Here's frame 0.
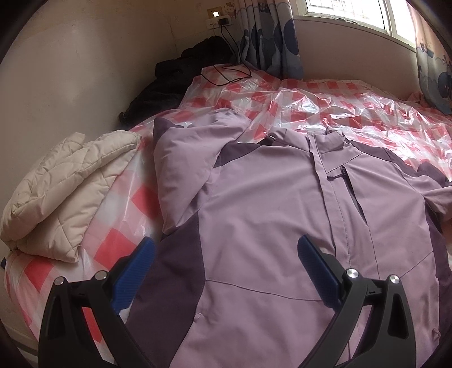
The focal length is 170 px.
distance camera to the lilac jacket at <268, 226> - 0.245 metres
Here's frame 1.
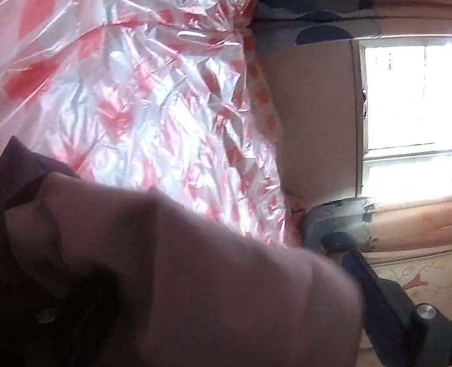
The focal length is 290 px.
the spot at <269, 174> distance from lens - 1.036 metres
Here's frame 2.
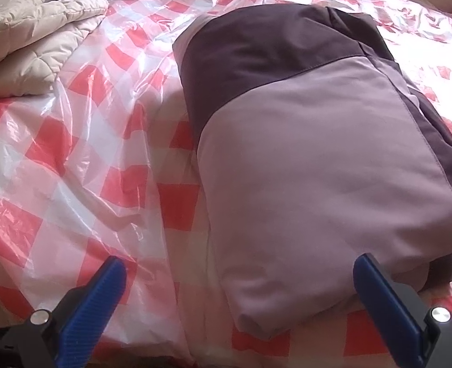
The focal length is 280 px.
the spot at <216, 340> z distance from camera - 0.256 metres
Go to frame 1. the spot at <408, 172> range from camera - 1.435 metres
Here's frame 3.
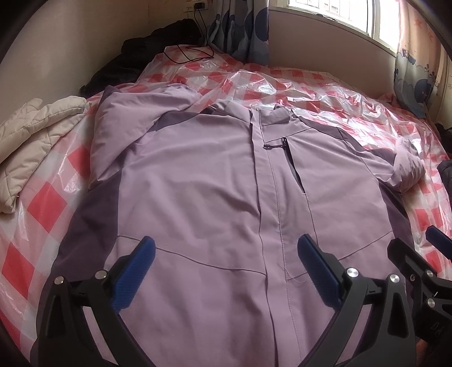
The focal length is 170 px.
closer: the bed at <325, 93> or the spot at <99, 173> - The spot at <99, 173>
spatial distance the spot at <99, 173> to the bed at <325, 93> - 0.773 metres
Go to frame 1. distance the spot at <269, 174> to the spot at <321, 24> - 0.561 metres
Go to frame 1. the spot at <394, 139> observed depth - 1.359 metres
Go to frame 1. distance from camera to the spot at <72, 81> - 0.269 metres
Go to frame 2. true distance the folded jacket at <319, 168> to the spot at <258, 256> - 0.090 metres
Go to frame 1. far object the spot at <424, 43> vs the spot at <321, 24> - The spot at <424, 43>
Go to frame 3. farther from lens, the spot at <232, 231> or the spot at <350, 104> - The spot at <350, 104>
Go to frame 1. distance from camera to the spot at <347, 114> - 1.173 metres
